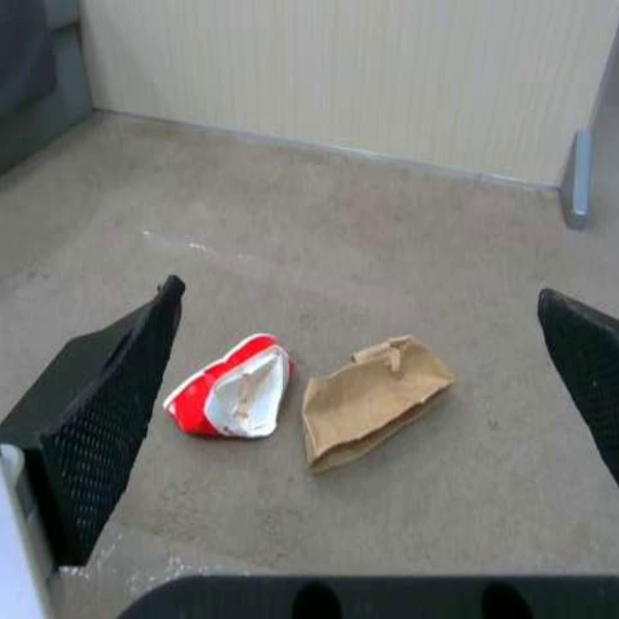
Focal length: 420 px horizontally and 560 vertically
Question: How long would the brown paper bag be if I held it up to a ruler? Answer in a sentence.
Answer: The length of the brown paper bag is about 7.6 in.

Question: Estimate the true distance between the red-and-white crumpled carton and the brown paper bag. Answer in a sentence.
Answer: The actual distance between the red-and-white crumpled carton and the brown paper bag is close to 6.5 in.

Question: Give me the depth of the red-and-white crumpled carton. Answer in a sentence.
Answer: The picture puts the red-and-white crumpled carton at a depth of 19.6 in.

